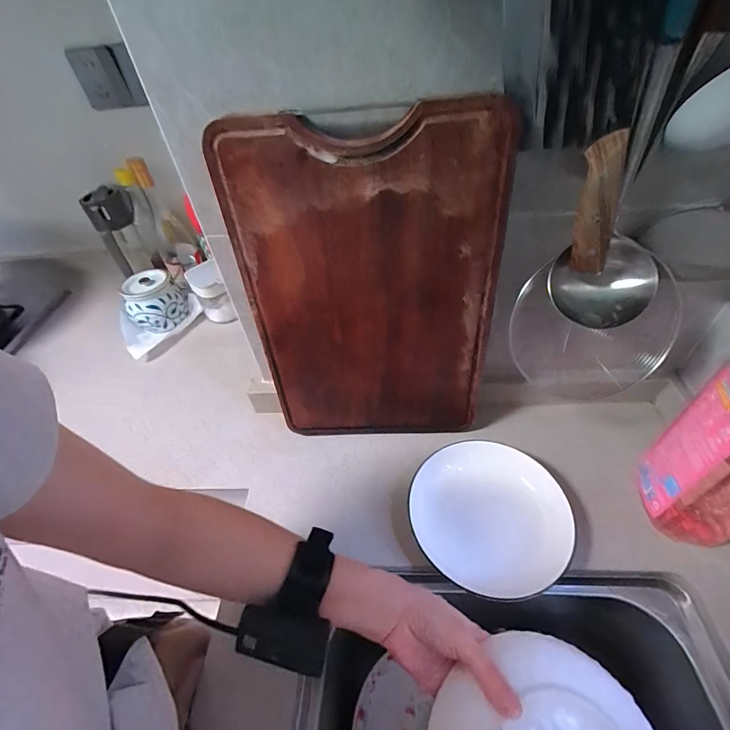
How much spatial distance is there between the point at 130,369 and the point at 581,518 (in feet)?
2.450

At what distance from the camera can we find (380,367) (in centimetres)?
46.7

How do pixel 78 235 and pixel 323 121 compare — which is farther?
pixel 78 235

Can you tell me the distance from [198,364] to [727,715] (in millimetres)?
820

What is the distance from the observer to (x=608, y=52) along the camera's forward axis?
0.892ft

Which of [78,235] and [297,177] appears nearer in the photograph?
[297,177]

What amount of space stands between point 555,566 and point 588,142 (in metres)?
0.397

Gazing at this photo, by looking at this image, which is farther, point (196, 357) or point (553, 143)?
point (196, 357)

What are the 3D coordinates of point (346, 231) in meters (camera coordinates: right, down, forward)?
(-0.017, -0.126, 0.362)

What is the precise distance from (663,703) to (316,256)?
0.565 meters

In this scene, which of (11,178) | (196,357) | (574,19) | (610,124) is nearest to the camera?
(574,19)

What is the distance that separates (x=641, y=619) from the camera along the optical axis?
1.392ft

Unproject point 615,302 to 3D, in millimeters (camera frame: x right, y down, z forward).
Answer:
(252, -63, 384)

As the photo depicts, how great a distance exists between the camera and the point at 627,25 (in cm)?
25.4

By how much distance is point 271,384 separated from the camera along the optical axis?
580mm

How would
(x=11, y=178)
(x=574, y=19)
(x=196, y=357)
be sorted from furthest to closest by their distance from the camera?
(x=11, y=178) > (x=196, y=357) > (x=574, y=19)

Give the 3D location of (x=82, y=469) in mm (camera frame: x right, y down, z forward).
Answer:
(-188, 70, 255)

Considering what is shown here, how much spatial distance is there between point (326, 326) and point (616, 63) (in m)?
0.323

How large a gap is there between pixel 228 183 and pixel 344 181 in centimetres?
10.4

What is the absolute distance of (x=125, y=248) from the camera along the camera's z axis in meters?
0.846

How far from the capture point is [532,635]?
13.02 inches

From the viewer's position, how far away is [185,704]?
13.52 inches

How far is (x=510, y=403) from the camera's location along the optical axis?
0.581 metres
